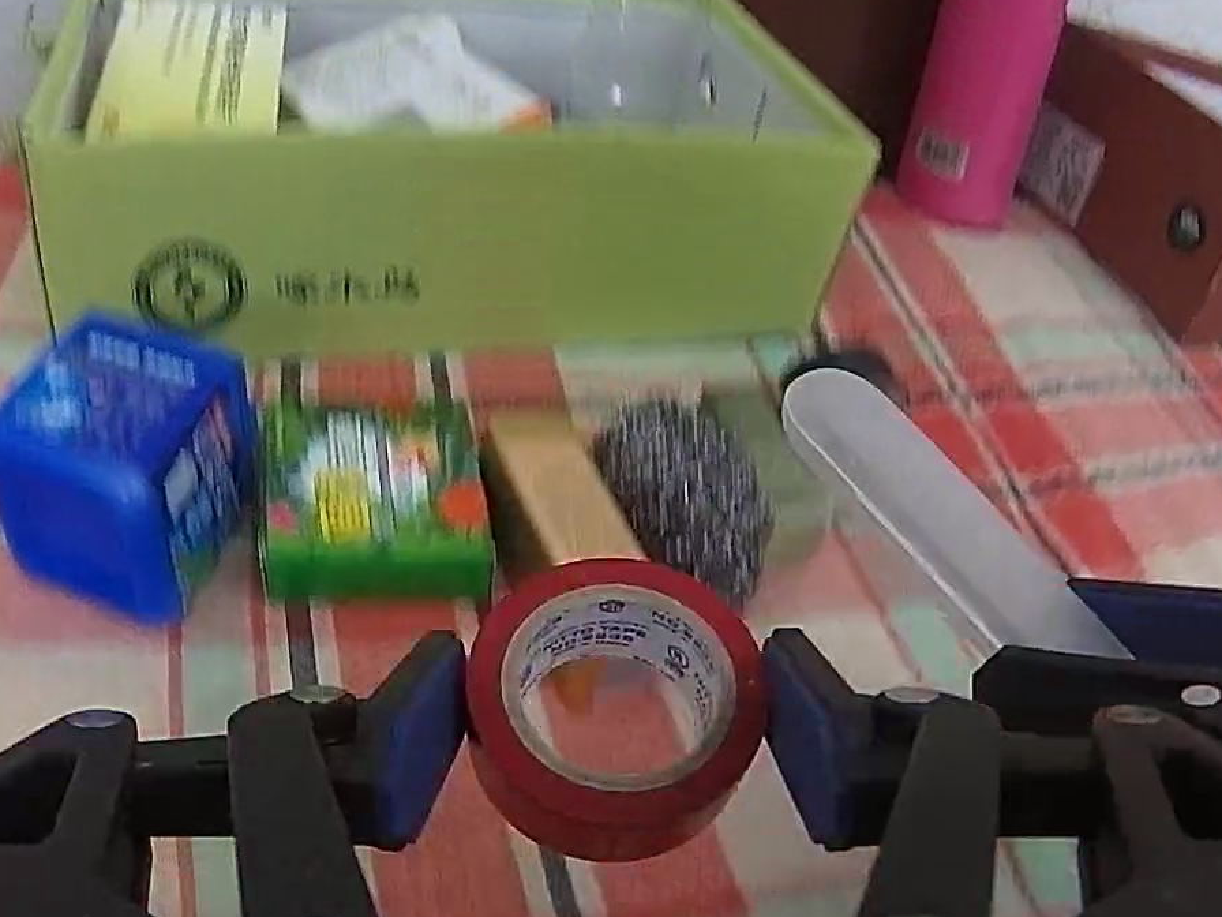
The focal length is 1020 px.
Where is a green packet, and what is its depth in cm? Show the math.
Location: (374, 501)
Endpoints: (261, 502), (485, 500)
Apparent span = √((485 - 261)² + (502 - 500)²) = 224 px
Physical span ≈ 6.0 cm
Distance = focal length · physical span / apparent span = 1020 · 6.0 / 224 = 27.3 cm
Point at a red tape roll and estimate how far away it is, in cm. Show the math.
Location: (640, 612)
Endpoints: (468, 710), (764, 710)
Apparent span = 764 - 468 = 296 px
Physical span ≈ 4.1 cm
Distance = focal length · physical span / apparent span = 1020 · 4.1 / 296 = 14.1 cm
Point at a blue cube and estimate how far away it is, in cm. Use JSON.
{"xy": [117, 457], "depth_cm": 21.0}
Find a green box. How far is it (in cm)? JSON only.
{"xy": [693, 198], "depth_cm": 32.6}
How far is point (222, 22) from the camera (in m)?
0.34
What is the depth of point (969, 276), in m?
0.46
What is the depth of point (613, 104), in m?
0.46
